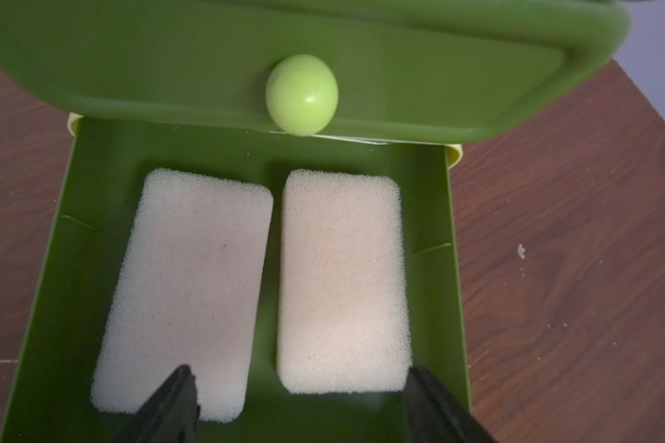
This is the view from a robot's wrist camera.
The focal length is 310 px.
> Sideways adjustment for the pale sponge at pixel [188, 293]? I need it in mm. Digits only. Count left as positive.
+54
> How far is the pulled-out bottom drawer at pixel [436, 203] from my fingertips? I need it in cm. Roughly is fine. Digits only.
13
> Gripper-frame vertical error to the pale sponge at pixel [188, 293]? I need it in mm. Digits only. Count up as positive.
-20
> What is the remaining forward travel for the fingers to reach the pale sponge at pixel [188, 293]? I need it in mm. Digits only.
53
